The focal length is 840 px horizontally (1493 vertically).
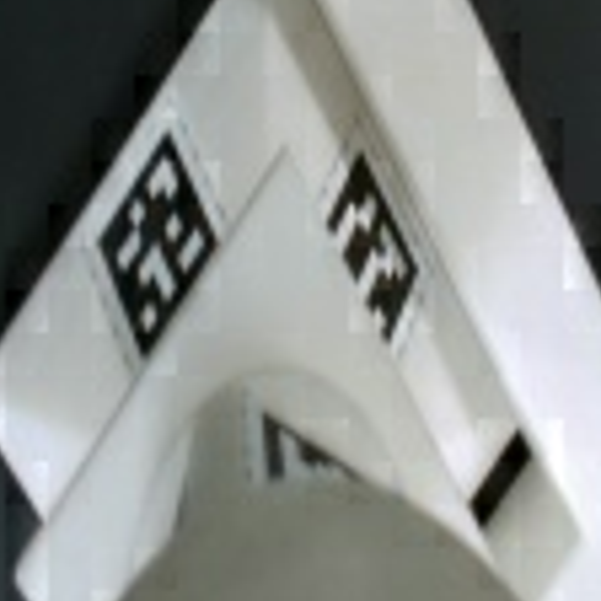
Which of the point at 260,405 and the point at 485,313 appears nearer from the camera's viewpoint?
the point at 260,405

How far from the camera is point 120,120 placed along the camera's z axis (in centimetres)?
18.3

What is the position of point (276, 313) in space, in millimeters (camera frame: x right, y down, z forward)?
(-4, 1, 128)

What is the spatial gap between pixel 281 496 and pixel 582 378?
10.7 centimetres

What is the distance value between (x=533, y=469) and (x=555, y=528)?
0.053ft

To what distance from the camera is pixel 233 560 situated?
0.236 feet

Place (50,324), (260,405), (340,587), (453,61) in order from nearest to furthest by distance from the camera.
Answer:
(340,587), (260,405), (453,61), (50,324)

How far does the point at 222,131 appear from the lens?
170mm

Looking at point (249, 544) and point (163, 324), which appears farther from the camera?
point (163, 324)

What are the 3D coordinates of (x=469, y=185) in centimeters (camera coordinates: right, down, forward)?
(3.2, -1.2, 15.9)

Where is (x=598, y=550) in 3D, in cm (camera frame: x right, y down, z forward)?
(6.0, 2.8, 17.1)

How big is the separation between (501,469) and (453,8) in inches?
2.71

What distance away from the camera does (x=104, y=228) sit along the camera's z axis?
0.578ft

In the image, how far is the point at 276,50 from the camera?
171 mm

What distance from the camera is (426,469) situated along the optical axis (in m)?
0.134

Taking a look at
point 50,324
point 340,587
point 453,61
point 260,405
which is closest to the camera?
point 340,587

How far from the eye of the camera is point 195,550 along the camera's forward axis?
0.074 metres

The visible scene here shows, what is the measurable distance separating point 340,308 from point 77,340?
0.069 metres

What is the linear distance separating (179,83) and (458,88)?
0.188 feet

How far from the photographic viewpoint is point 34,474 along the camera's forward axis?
7.12 inches

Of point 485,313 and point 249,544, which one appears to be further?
point 485,313

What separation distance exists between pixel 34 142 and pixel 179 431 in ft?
0.237

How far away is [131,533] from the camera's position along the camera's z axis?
130 mm
